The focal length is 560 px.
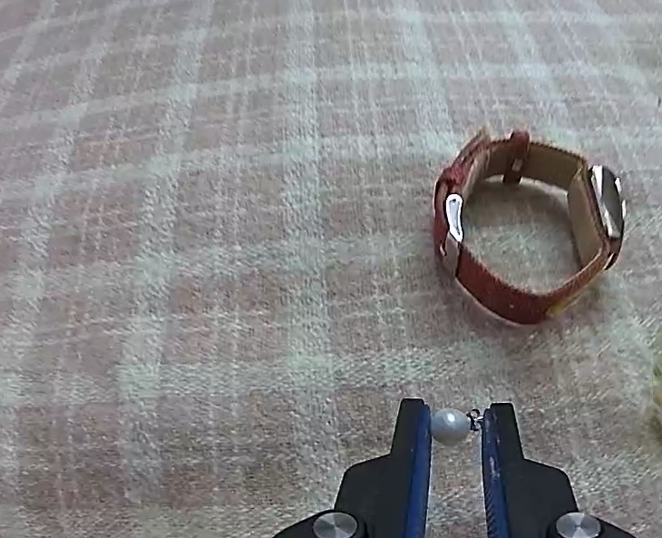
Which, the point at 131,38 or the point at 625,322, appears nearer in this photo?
the point at 625,322

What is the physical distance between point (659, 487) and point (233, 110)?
0.190 m

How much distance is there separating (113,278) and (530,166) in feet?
0.457

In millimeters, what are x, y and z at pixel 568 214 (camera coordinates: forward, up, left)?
(172, 18, -78)

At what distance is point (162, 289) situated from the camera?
16.5cm

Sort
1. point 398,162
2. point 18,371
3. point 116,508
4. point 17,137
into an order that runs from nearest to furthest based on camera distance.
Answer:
point 116,508
point 18,371
point 398,162
point 17,137

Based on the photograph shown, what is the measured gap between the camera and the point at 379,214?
17.5 cm

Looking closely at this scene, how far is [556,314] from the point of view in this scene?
0.152 metres

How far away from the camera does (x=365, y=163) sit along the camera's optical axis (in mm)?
185

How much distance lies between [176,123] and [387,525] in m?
0.167

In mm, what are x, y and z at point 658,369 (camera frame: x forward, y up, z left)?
(138, -29, -93)

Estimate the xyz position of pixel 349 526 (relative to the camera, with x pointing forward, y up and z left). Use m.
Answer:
(0.080, -0.039, -0.001)

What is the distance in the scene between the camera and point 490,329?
0.152 m

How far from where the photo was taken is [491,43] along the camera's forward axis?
219 millimetres

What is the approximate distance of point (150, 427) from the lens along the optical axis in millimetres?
144

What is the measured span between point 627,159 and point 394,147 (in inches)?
3.38

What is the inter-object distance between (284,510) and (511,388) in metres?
0.069

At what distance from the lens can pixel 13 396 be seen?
0.150 metres

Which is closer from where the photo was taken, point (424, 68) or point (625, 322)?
point (625, 322)

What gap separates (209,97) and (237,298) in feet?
0.293

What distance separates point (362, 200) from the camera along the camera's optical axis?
177 millimetres

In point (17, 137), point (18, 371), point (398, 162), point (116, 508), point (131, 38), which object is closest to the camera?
point (116, 508)

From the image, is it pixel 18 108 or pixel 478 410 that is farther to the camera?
pixel 18 108
